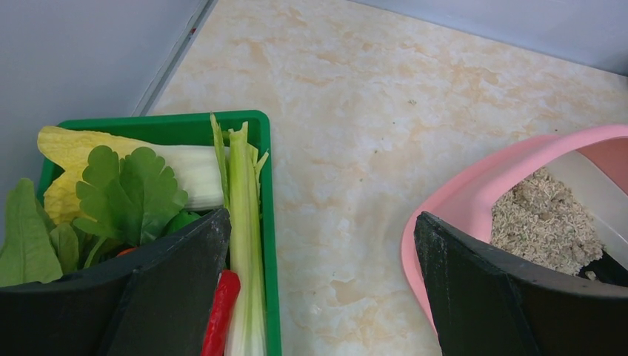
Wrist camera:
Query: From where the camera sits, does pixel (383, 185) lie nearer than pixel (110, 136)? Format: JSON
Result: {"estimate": false}
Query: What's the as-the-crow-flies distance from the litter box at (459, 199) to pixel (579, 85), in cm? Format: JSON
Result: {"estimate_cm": 38.2}
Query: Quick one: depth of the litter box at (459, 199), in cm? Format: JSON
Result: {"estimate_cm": 31.7}
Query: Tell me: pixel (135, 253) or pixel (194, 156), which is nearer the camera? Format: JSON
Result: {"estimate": "pixel (135, 253)"}
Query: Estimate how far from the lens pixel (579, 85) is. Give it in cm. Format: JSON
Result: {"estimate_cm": 51.1}
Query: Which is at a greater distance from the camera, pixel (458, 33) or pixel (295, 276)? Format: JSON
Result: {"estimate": "pixel (458, 33)"}
